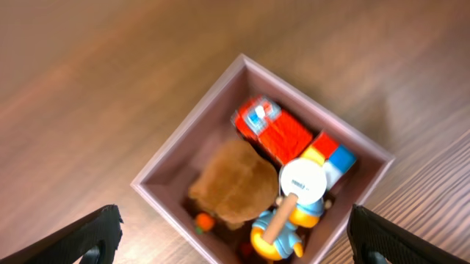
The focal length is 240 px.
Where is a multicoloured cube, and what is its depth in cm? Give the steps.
Pixel: (327, 152)
Endpoints: (311, 144), (343, 174)
Span in pixels = √((343 - 311)² + (174 - 144)²) = 44 px
Actual span ≈ 5.1 cm
Depth = focal length · actual span / span in pixels = 240 · 5.1 / 44 = 27.8 cm
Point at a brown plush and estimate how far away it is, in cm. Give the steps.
Pixel: (233, 191)
Endpoints: (210, 213), (261, 158)
Span in pixels = √((261 - 210)² + (213 - 158)²) = 75 px
Actual span ≈ 9.0 cm
Depth = focal length · actual span / span in pixels = 240 · 9.0 / 75 = 28.8 cm
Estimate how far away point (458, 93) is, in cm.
33.0
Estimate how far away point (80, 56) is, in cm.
42.9
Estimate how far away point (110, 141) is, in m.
0.38
